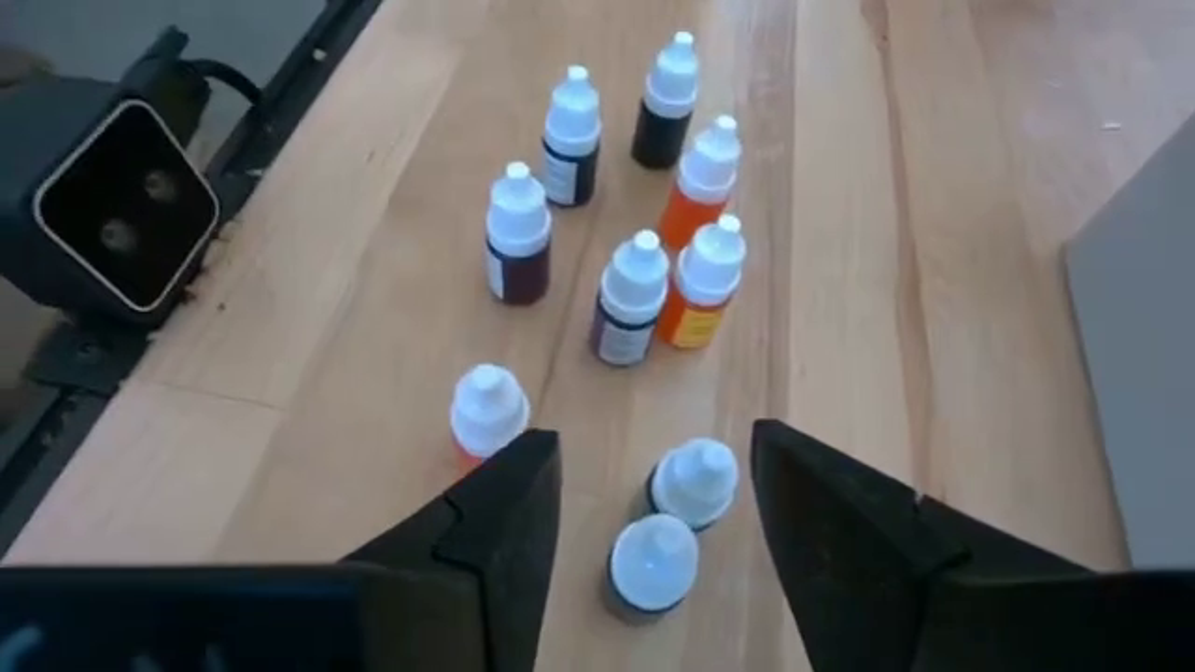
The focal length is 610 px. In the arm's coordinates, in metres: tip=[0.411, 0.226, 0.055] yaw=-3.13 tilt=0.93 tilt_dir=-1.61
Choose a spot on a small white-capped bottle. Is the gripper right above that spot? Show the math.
Small white-capped bottle: pixel (695, 475)
Spot straight below the gripper: (635, 503)
Error right in the image ≈ 0.010 m
Error up in the image ≈ 0.001 m
Image right, in the arm's axes = (cos(yaw), sin(yaw)) = (cos(-3.13), sin(-3.13)) = (-1.000, -0.012)
Image up, in the arm's axes = (-sin(yaw), cos(yaw)) = (0.012, -1.000)
Move = error right × image right + error up × image up = 0.010 × (-1.000, -0.012) + 0.001 × (0.012, -1.000) = (-0.010, -0.001) m
Goal = tip + move = (0.411, 0.226) + (-0.010, -0.001) = (0.401, 0.225) m
Length of the move = √((-0.010)² + (-0.001)²) = 0.010 m
Lined up (within 0.02 m)? 0.010 < 0.02, so yes
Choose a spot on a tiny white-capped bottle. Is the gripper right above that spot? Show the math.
Tiny white-capped bottle: pixel (669, 92)
Spot straight below the gripper: (635, 503)
Error right in the image ≈ 0.013 m
Error up in the image ≈ 0.134 m
Image right, in the arm's axes = (cos(yaw), sin(yaw)) = (cos(-3.13), sin(-3.13)) = (-1.000, -0.012)
Image up, in the arm's axes = (-sin(yaw), cos(yaw)) = (0.012, -1.000)
Move = error right × image right + error up × image up = 0.013 × (-1.000, -0.012) + 0.134 × (0.012, -1.000) = (-0.011, -0.134) m
Goal = tip + move = (0.411, 0.226) + (-0.011, -0.134) = (0.400, 0.092) m
Length of the move = √((-0.011)² + (-0.134)²) = 0.134 m
Lined up (within 0.02 m)? 0.134 ≥ 0.02, so no
